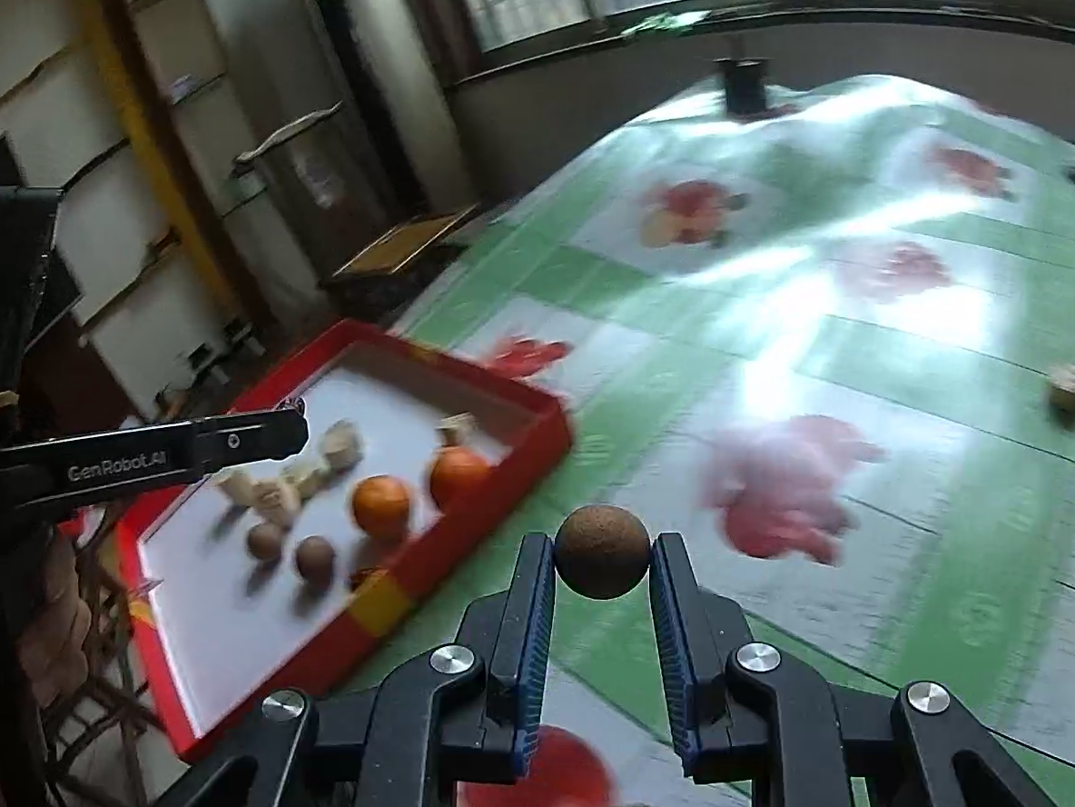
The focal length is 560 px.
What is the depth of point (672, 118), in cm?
54.4
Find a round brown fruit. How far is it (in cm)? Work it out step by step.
Pixel: (604, 545)
Edges: (602, 504), (602, 599)
Size in the image = 599 - 504 = 95 px
Real size ≈ 2.0 cm
Distance = focal length * real size / size in the image = 560 * 2.0 / 95 = 11.8 cm
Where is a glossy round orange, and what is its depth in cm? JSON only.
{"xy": [382, 501], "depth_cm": 25.8}
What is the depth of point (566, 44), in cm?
161.5
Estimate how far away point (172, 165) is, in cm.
139.7
